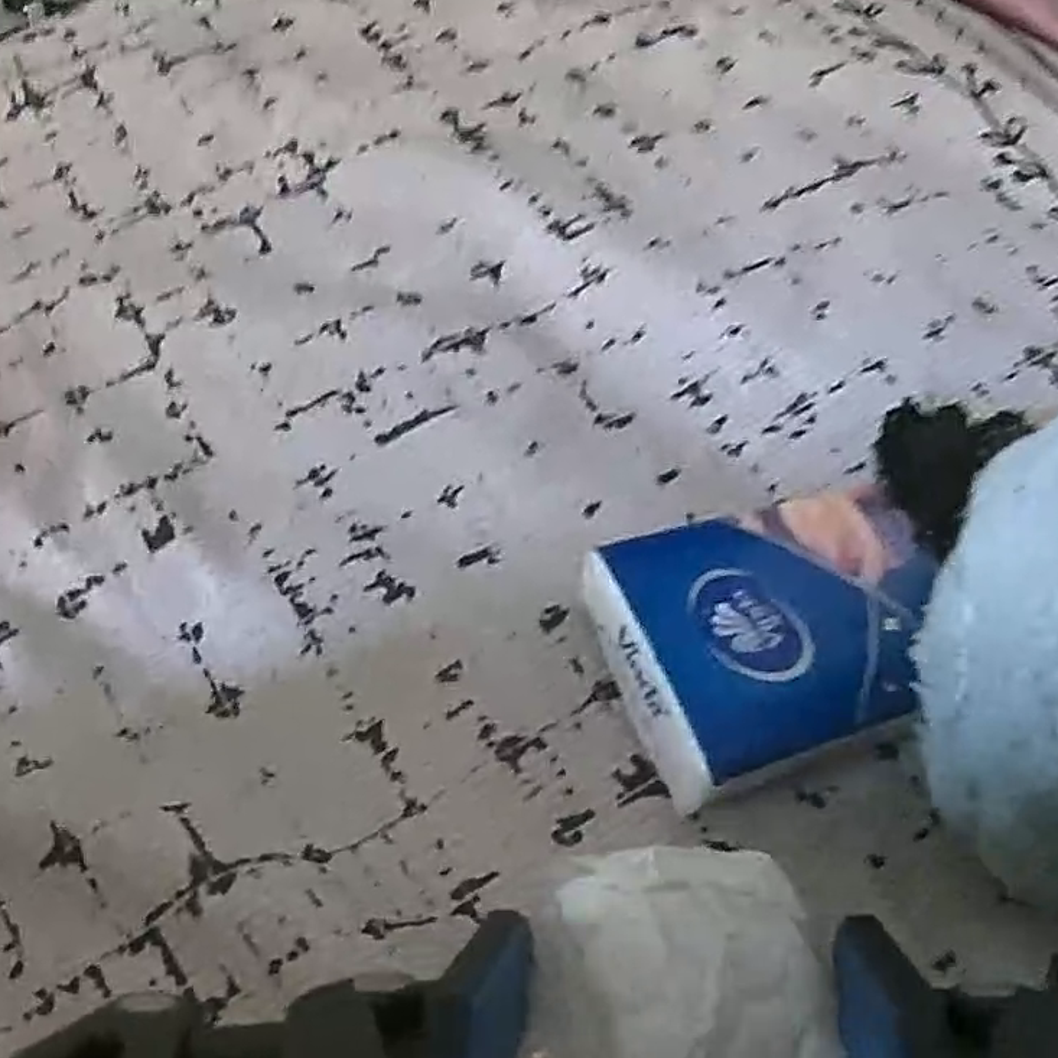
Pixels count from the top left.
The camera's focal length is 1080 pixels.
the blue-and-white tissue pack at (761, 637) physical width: 1.9 inches
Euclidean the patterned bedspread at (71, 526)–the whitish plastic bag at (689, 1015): 7.0 inches
